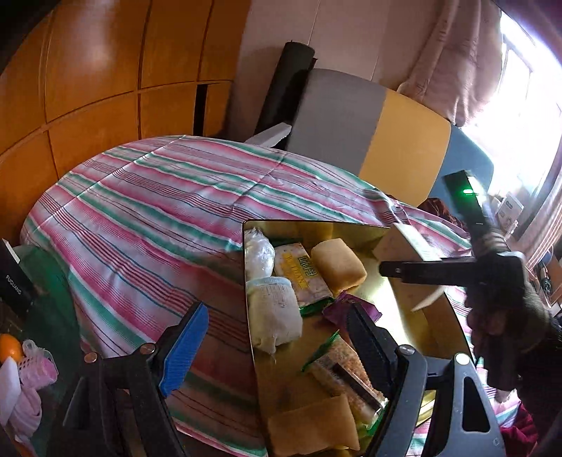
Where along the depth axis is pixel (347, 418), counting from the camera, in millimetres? Approximately 125 mm
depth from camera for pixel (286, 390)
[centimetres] Approximately 18.2 cm
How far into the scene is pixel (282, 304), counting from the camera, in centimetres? Approximately 20.3 cm
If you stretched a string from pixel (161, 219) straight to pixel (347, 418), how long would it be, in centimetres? Approximately 35.9 cm
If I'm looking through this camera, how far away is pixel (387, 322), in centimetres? Approximately 25.8 cm
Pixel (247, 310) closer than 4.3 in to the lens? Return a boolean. False
